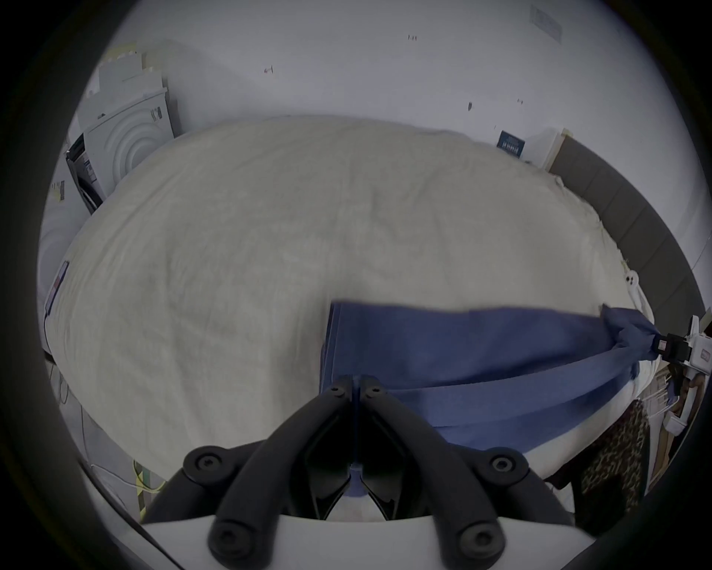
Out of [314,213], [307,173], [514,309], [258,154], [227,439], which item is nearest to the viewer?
[227,439]

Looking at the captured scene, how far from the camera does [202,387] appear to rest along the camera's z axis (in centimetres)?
13.6

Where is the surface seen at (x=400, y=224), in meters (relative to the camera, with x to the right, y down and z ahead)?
(0.059, -0.082, 0.271)

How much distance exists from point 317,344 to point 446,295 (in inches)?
5.59

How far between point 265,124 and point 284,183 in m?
0.604

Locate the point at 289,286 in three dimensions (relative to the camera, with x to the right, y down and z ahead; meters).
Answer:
(-0.067, 0.001, 0.201)

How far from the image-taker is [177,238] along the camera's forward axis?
228 mm

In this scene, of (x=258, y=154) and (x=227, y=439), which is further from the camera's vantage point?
(x=258, y=154)

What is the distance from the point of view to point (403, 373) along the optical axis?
0.530 feet

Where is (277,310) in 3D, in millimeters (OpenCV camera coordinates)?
(-73, 23, 185)

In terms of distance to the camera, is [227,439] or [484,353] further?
[484,353]

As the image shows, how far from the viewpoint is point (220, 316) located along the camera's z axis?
175mm

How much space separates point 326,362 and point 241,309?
0.316 feet

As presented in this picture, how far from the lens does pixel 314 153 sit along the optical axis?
39.2 cm

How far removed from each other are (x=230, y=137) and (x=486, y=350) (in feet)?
2.809

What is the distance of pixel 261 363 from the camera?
0.157 m

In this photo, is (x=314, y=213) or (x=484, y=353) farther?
(x=314, y=213)

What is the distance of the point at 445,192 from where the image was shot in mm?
340

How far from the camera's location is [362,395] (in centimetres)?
8.6

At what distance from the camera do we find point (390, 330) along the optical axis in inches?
7.07

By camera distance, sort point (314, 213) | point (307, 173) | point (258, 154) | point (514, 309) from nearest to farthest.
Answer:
point (514, 309)
point (314, 213)
point (307, 173)
point (258, 154)

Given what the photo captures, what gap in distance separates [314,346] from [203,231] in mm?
229

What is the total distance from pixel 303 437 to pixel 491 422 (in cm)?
16.9
